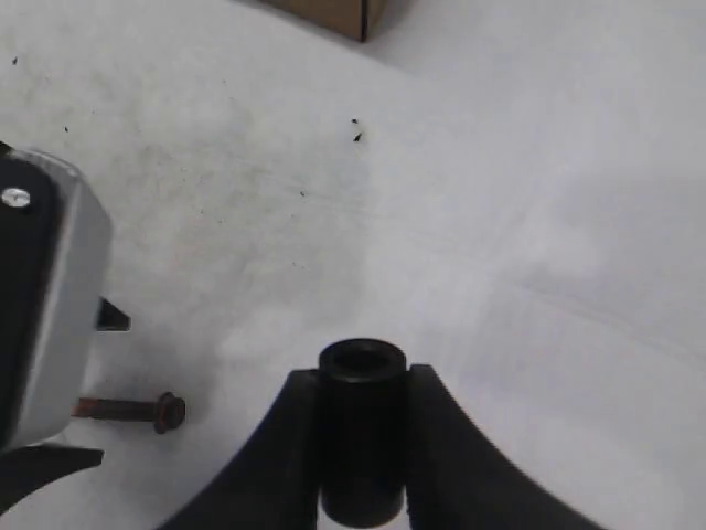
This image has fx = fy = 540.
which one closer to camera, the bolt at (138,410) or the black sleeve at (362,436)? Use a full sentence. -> In this photo, of the bolt at (138,410) and the black sleeve at (362,436), the one closer to the camera is the black sleeve.
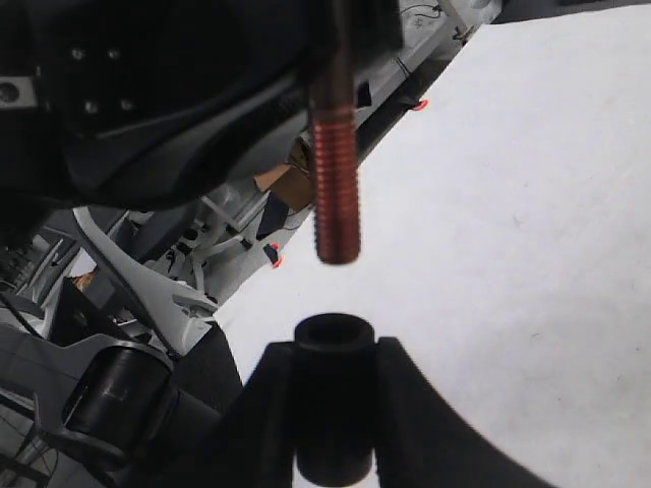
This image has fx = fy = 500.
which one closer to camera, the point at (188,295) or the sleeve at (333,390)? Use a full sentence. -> In this photo, of the point at (188,295) and the sleeve at (333,390), the one closer to the camera is the sleeve at (333,390).
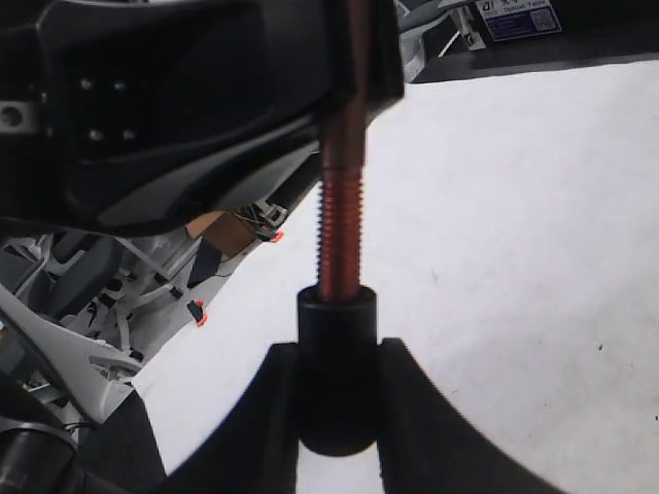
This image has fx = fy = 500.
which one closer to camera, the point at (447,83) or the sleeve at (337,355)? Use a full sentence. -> In this photo, of the point at (447,83) and the sleeve at (337,355), the one closer to the camera is the sleeve at (337,355).
